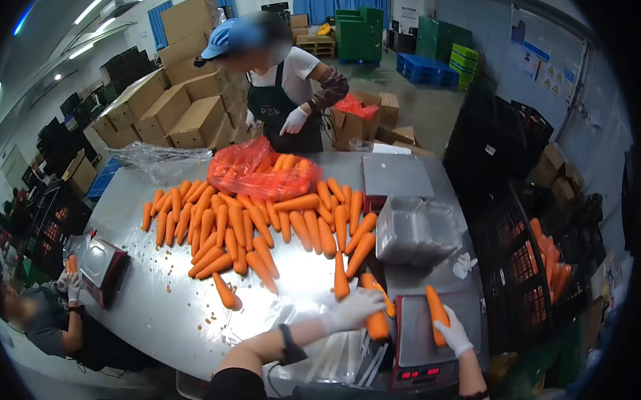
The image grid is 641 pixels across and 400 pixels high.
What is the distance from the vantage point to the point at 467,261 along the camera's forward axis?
0.717 meters

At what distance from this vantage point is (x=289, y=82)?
0.853m

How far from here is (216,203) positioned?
85.9 cm

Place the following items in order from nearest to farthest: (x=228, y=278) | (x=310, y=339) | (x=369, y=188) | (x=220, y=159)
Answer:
(x=310, y=339)
(x=228, y=278)
(x=369, y=188)
(x=220, y=159)

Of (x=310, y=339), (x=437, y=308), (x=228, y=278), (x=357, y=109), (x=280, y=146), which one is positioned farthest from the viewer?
(x=357, y=109)

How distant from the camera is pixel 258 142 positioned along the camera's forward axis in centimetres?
95.7

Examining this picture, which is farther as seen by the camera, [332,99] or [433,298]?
[332,99]

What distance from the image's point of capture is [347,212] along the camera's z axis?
85.5 cm

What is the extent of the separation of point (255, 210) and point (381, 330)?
0.650m

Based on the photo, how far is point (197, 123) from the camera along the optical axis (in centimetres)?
110.8

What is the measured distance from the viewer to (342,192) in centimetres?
91.2

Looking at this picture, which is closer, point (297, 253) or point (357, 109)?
point (297, 253)

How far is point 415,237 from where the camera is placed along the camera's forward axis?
0.647 m

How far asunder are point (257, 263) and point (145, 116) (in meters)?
1.170

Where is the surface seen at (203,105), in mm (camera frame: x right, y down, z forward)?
(-789, -651, 1234)

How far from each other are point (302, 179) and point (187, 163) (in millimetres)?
750

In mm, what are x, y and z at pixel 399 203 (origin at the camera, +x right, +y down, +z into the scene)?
(260, 12, 692)

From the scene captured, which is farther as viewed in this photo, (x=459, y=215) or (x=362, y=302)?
(x=459, y=215)

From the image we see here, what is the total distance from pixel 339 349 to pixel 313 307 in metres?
0.169

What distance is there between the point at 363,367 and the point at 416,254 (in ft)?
1.320

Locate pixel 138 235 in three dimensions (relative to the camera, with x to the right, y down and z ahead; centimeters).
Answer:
(-94.1, 18.6, 83.5)

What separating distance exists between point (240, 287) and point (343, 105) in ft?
6.041

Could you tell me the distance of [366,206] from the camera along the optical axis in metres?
0.864
